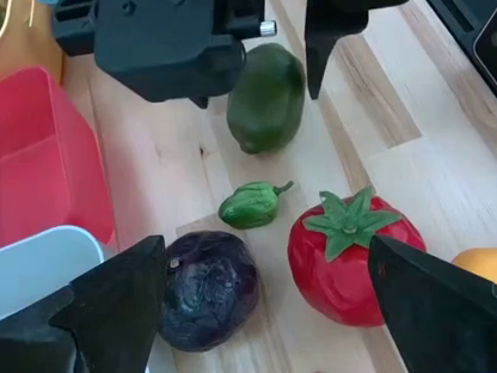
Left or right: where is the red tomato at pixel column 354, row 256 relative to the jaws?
Right.
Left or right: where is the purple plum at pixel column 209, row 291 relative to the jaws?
Left.
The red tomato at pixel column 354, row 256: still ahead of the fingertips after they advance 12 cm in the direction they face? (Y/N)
N.
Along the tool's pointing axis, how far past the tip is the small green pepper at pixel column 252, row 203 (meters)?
0.128 m.
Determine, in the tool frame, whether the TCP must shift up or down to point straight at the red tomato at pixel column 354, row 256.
Down.
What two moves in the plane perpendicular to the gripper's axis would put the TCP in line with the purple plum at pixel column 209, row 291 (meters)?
Left 0.021 m, then down 0.058 m.
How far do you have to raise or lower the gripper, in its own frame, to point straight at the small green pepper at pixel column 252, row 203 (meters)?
Down 0.036 m.
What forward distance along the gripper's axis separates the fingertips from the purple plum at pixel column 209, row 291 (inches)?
2.6 in.
